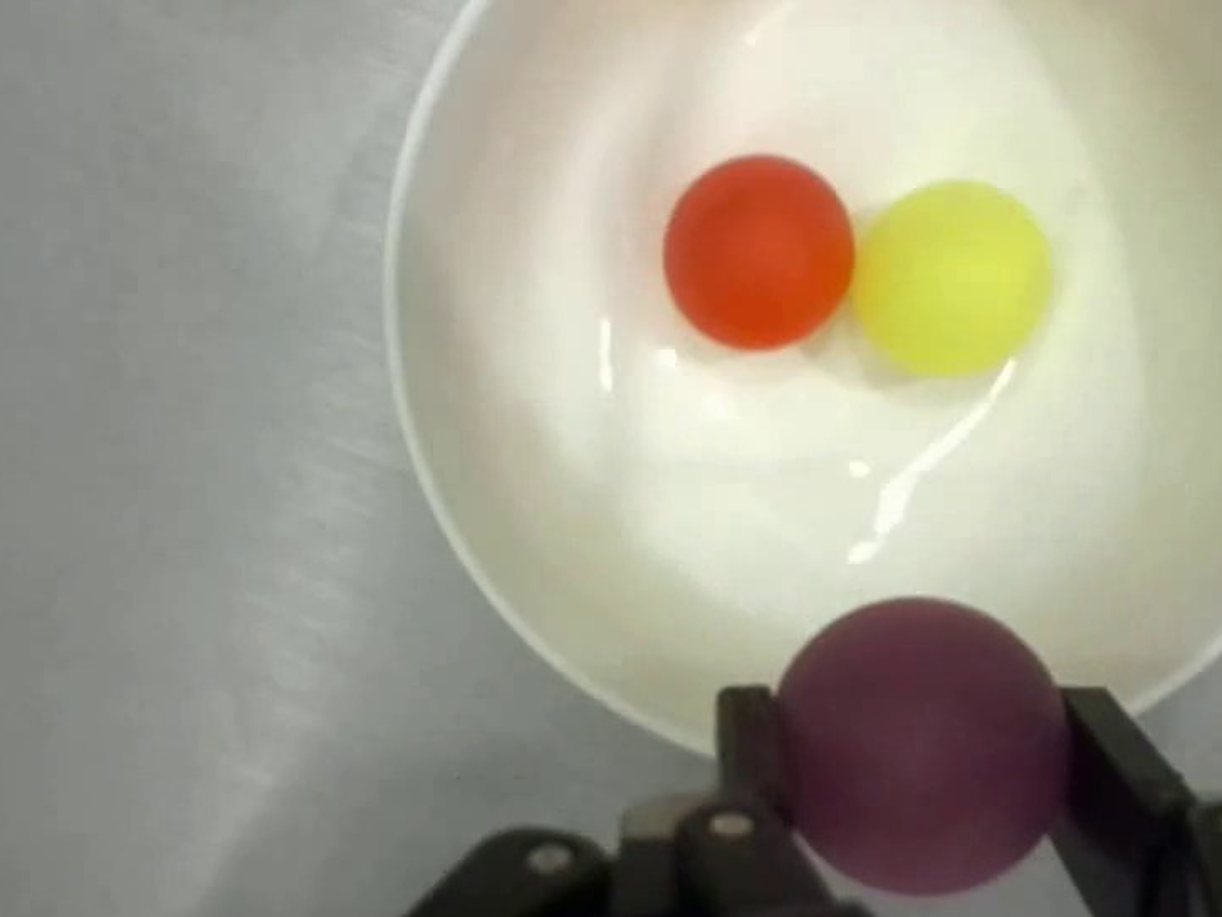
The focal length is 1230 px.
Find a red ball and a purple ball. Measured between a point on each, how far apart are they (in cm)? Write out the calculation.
Red ball: at (761, 252), depth ≈ 24.0 cm
Purple ball: at (920, 749), depth ≈ 14.5 cm
Offset across the image ≈ 8.7 cm
Depth offset = 24.0 − 14.5 = 9.5 cm
Total distance = √(offset across the image² + depth offset²) = √(8.7² + 9.5²) = 12.9 cm
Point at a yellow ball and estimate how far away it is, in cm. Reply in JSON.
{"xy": [952, 279], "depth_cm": 23.7}
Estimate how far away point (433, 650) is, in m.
0.323
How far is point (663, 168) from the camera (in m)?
0.261
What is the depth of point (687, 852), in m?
0.123
